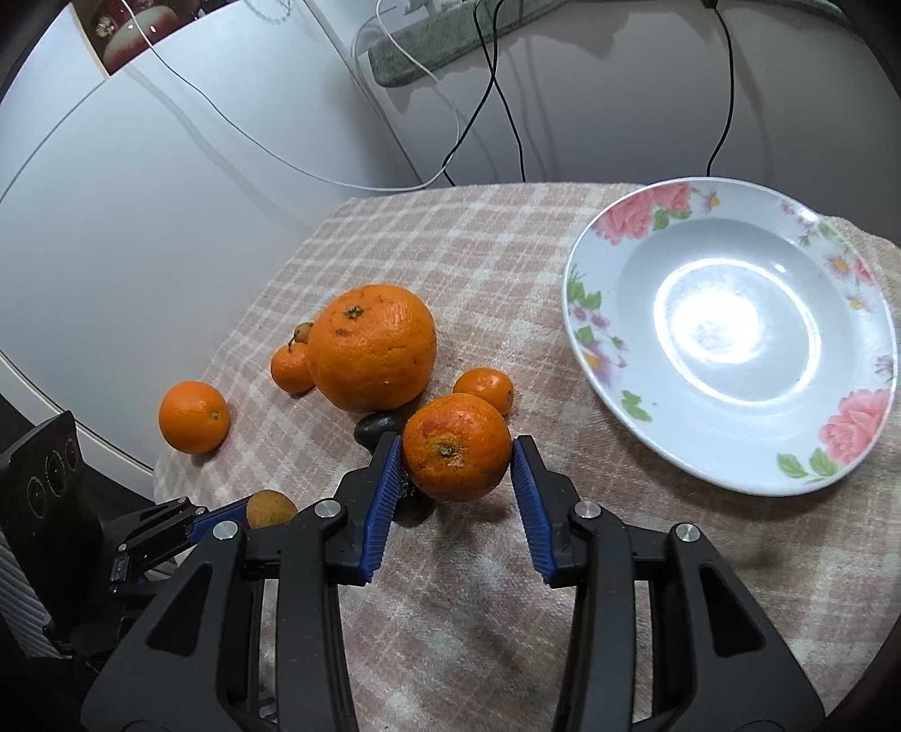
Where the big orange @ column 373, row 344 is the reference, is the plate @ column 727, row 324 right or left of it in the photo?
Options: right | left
right
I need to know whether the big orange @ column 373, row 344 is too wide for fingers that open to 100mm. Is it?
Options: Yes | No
No
